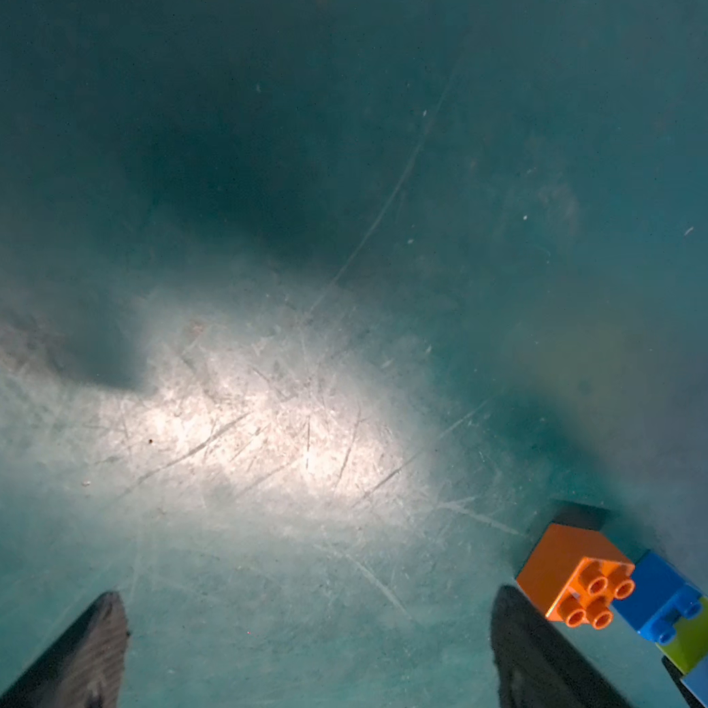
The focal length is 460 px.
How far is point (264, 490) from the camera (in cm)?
15.1
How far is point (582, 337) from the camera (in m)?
0.159
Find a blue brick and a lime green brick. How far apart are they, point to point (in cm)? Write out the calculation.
Blue brick: at (667, 599), depth: about 19.9 cm
Lime green brick: at (704, 630), depth: about 19.2 cm
Offset across the image: about 1.3 cm
Depth offset = 19.9 - 19.2 = 0.7 cm
Straight-line distance = sqrt(offset across the image^2 + depth offset^2) = sqrt(1.3^2 + 0.7^2) = 1.5 cm
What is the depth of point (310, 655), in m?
0.187
